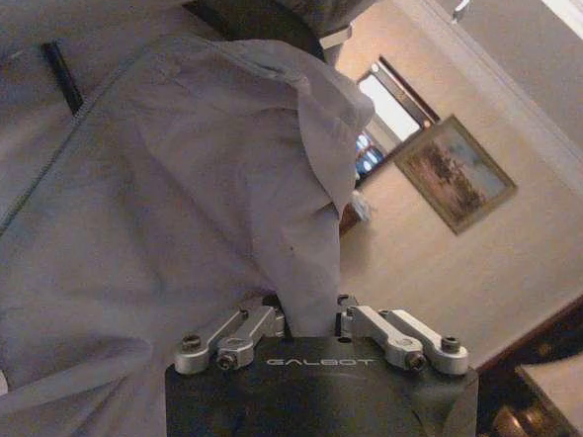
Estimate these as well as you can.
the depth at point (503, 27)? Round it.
around 276 centimetres

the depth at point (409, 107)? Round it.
around 330 centimetres

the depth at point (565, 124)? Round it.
around 300 centimetres

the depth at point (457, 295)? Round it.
around 335 centimetres

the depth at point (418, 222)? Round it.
around 339 centimetres

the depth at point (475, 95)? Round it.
around 326 centimetres

